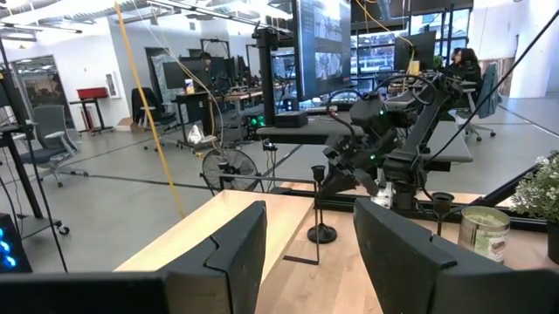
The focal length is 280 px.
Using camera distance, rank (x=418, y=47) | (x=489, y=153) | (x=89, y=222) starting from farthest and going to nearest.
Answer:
(x=418, y=47), (x=489, y=153), (x=89, y=222)

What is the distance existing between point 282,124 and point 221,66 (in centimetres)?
406.1

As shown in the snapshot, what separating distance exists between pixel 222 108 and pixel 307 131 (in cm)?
393.6

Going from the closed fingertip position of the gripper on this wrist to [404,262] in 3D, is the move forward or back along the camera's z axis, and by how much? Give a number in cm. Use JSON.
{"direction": "back", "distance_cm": 3.9}

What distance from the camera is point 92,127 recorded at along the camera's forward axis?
5.404 m

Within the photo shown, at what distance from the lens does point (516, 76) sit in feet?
16.813

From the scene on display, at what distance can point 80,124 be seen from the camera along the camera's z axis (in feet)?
17.968

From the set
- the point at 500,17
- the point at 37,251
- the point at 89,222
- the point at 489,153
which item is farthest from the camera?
the point at 500,17

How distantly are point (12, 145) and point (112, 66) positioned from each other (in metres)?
3.693

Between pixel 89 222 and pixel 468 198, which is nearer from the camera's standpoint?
pixel 468 198

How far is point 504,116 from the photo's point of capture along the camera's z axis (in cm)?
504.0

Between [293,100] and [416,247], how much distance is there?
1.075 m

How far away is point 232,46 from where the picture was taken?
5.348 m

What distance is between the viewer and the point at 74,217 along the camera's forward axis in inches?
103.11

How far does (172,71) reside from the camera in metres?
4.643

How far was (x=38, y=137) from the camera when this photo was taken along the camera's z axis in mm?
3375

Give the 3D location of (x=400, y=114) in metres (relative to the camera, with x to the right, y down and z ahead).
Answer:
(0.245, -0.094, 0.583)

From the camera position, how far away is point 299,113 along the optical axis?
118.6 cm

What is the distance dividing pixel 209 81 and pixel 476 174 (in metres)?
3.940

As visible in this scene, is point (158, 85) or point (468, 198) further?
point (158, 85)

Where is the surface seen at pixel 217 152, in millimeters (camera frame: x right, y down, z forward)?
(-599, -73, 2654)

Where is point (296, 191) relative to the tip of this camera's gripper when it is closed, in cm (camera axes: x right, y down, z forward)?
(3.6, 7.9, 77.6)

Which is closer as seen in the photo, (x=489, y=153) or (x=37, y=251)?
(x=37, y=251)

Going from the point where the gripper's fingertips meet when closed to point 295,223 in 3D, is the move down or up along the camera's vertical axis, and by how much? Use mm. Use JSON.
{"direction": "down", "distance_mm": 81}

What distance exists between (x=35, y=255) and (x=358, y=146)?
259.3cm

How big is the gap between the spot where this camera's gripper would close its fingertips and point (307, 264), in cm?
50.2

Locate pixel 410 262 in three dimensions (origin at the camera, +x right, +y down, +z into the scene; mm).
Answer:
(31, 25, 67)
